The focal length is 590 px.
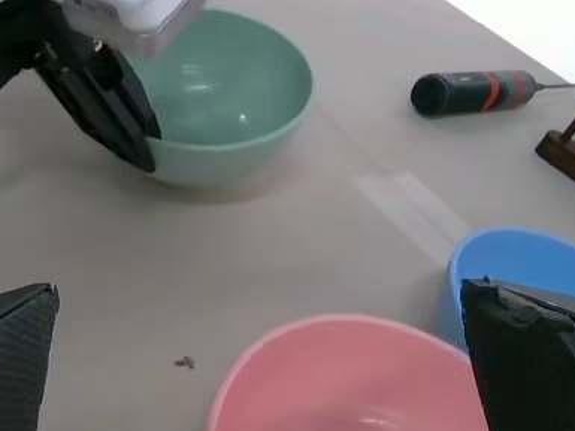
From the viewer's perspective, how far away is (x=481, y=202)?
44.9 centimetres

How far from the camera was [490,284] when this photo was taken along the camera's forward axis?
10.0cm

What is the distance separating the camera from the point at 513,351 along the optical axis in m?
0.087

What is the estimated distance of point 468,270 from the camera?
1.006 ft

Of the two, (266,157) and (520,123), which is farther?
(520,123)

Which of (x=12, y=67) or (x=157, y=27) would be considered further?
(x=12, y=67)

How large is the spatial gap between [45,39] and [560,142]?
44.7 cm

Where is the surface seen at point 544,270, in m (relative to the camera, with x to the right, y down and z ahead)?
(0.137, 0.030, 0.336)

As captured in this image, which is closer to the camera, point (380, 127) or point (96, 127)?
point (96, 127)

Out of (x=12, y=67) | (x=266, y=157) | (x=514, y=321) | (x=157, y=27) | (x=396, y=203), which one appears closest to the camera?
(x=514, y=321)

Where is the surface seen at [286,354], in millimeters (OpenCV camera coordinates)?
(-1, 50, 214)

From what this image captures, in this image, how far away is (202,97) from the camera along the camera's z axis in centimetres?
37.4

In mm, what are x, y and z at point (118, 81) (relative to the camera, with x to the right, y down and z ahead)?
(-79, -63, 271)

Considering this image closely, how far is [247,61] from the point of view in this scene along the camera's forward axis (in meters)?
0.371

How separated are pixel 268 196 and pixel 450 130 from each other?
9.05 inches

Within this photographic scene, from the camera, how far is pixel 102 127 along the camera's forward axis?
0.271 m

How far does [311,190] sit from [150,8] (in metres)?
0.206

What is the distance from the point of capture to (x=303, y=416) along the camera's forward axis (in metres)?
0.235

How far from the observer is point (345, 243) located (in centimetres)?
35.1

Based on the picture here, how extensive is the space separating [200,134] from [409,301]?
159 millimetres

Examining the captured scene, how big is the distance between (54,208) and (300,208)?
146 millimetres

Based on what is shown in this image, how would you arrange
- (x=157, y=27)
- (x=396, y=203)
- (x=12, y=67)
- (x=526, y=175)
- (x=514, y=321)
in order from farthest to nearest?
(x=526, y=175)
(x=396, y=203)
(x=12, y=67)
(x=157, y=27)
(x=514, y=321)

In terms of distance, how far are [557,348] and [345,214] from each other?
29.8cm
